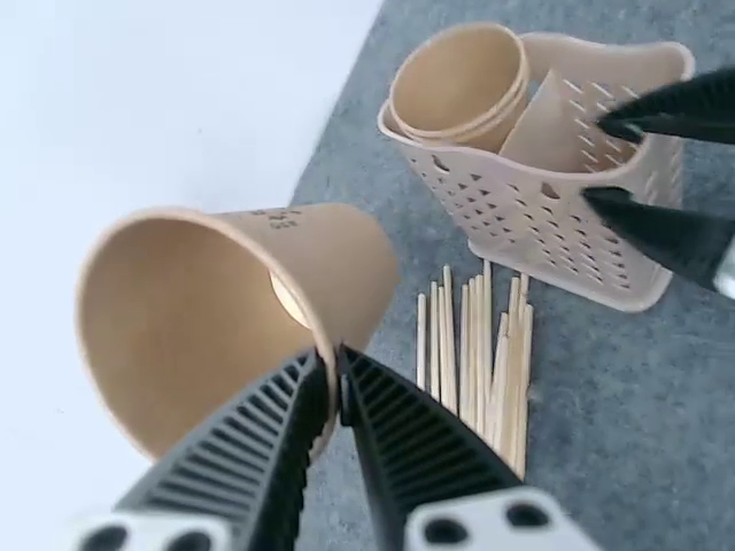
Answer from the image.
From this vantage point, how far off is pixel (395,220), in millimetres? 431 millimetres
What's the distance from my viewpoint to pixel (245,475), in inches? 3.4 inches
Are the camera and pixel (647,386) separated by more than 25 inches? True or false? False
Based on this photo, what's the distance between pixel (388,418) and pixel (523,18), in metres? 0.427 metres
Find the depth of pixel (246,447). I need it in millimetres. 93 millimetres
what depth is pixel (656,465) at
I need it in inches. 11.6 inches
